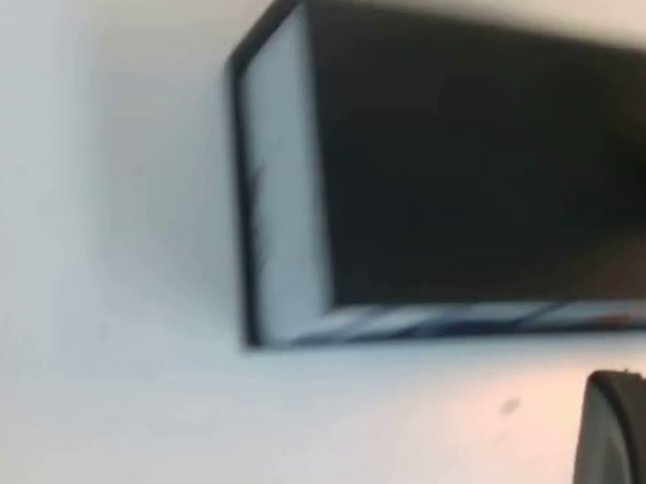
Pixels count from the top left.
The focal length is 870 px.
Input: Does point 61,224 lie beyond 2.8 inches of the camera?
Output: yes
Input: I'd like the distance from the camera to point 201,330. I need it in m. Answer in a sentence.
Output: The distance between the lens and point 201,330 is 0.184 meters.
